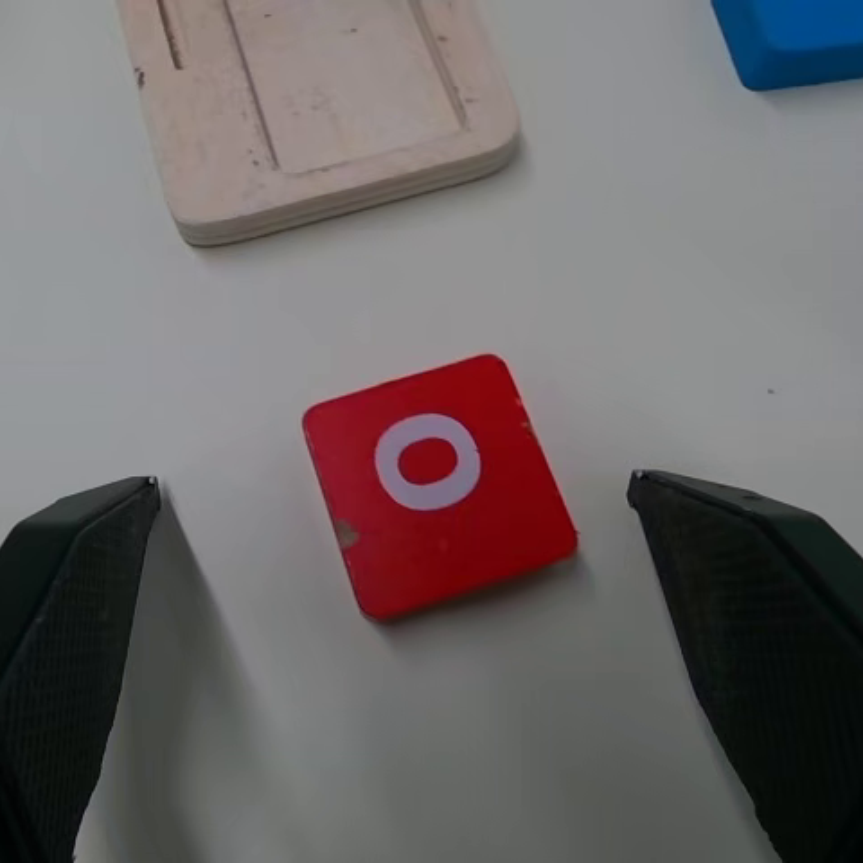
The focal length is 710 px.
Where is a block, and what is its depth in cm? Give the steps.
Location: (439, 482)
Opposite edges: (403, 379), (474, 590)
Size in the image = √((474 - 403)² + (590 - 379)²) = 223 px
True size ≈ 3.0 cm
Distance from the camera = focal length × true size / size in the image = 710 × 3.0 / 223 = 9.6 cm
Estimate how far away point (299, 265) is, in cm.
11.6
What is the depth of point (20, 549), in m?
0.07
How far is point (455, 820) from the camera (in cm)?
9.1
